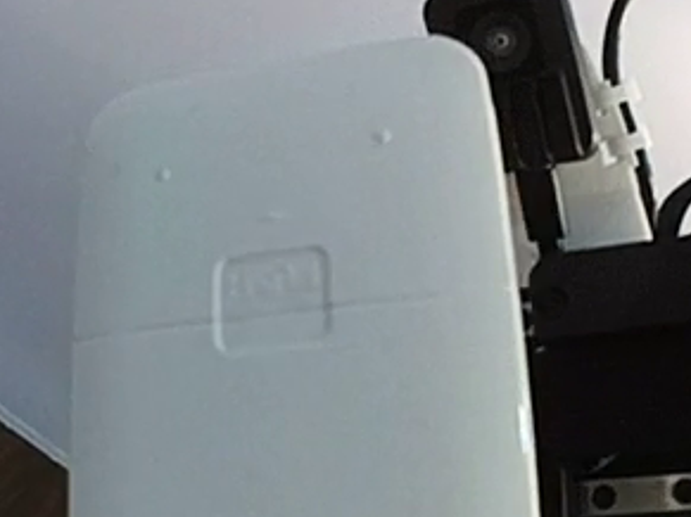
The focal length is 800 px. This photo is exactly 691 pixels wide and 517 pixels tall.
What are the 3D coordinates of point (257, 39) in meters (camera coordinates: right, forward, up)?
(-0.072, 0.657, 0.186)

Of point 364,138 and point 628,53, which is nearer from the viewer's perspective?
point 364,138

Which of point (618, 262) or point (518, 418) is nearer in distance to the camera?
point (518, 418)

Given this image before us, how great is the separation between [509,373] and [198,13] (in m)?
0.628

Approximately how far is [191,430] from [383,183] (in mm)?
35

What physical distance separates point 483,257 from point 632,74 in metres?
0.624

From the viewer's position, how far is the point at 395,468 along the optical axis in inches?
3.12

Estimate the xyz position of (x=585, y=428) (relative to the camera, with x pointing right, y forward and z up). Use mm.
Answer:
(57, 179, -39)

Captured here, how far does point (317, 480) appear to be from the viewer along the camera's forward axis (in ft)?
0.264

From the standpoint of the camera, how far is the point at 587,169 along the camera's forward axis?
20.5cm

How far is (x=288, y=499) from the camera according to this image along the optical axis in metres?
0.080

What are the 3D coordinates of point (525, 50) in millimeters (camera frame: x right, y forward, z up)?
(44, 189, 52)

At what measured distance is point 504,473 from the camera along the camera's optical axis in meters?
0.077

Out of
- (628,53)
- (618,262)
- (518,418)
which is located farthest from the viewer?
(628,53)

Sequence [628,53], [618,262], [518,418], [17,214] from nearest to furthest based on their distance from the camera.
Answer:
[518,418], [618,262], [628,53], [17,214]

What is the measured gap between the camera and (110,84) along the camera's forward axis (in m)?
0.668

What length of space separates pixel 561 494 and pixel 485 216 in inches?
4.26

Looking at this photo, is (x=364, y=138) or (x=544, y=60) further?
(x=544, y=60)

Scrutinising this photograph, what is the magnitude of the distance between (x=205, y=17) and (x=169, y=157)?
593mm

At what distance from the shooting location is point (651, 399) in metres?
0.175

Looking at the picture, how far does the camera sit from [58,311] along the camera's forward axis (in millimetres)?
717

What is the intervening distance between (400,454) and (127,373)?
33mm

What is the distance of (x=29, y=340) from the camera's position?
2.372ft
